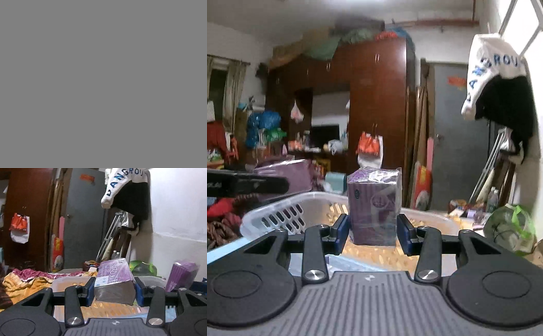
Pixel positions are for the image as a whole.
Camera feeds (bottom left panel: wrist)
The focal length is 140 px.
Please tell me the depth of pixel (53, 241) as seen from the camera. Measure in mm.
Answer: The camera is 2324 millimeters from pixel (53, 241).
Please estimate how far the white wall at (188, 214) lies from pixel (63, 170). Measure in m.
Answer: It's about 2.518 meters.
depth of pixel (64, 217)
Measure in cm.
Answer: Depth: 245.9 centimeters.
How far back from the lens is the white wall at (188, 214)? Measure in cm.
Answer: Estimated at 80.8 centimeters.
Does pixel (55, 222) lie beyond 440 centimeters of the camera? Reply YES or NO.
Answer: NO.
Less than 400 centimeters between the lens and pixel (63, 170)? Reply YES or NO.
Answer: YES.
